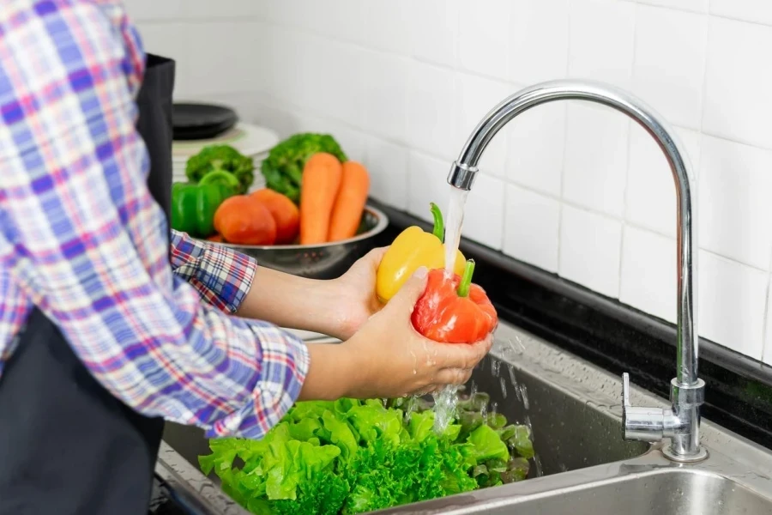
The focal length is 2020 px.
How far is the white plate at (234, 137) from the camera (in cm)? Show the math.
Opposite edges: (172, 146), (279, 136)
Real size ~ 12.7 cm
Size in pixels = sqrt((279 - 172)**2 + (146 - 136)**2) = 107 px
Distance = focal length * real size / size in pixels = 2020 * 12.7 / 107 = 239.8 cm
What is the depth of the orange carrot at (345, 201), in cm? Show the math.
Opposite edges: (357, 162), (339, 241)
Real size ~ 8.9 cm
Size in pixels = sqrt((357 - 339)**2 + (241 - 162)**2) = 81 px
Distance = focal length * real size / size in pixels = 2020 * 8.9 / 81 = 222.0 cm
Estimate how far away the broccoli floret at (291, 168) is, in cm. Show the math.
Opposite edges: (270, 188), (330, 134)
Real size ~ 9.2 cm
Size in pixels = sqrt((330 - 270)**2 + (188 - 134)**2) = 81 px
Distance = focal length * real size / size in pixels = 2020 * 9.2 / 81 = 229.4 cm
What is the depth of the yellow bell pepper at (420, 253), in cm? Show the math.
Opposite edges: (377, 297), (462, 253)
Real size ~ 8.6 cm
Size in pixels = sqrt((462 - 377)**2 + (297 - 253)**2) = 96 px
Distance = focal length * real size / size in pixels = 2020 * 8.6 / 96 = 181.0 cm
